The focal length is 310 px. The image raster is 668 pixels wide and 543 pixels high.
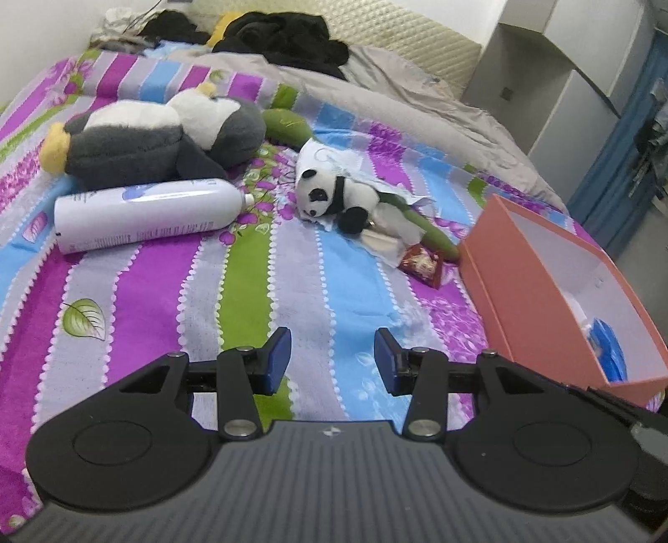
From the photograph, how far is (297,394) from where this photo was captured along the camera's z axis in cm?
21.3

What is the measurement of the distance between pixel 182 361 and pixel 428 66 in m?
2.118

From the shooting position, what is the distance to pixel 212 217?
12.85 inches

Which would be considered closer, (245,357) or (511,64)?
(245,357)

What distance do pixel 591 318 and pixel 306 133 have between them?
2.199 feet

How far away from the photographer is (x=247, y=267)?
31.8cm

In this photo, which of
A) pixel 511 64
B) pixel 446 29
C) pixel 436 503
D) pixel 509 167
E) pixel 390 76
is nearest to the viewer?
pixel 436 503

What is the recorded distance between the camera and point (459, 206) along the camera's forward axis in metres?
0.587

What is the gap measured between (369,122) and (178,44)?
1212mm

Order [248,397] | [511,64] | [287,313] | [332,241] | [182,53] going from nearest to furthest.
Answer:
[248,397], [287,313], [332,241], [182,53], [511,64]

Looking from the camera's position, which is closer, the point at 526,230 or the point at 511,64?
the point at 526,230

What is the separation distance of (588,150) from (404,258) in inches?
93.75

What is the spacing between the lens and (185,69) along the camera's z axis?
535 millimetres

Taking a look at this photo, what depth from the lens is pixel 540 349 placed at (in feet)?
0.829

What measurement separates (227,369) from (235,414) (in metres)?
0.024

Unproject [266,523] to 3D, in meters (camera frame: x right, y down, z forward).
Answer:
(-0.010, 0.040, 0.035)

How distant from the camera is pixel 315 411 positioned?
20.7 cm

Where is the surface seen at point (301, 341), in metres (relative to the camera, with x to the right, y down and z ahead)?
(-0.028, 0.069, 0.270)

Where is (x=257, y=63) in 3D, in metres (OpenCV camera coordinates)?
(-0.175, -0.461, 0.606)

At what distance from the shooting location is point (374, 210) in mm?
423

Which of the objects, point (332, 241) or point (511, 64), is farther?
point (511, 64)

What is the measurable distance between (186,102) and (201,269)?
23.2 cm

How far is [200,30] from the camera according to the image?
4.331 feet
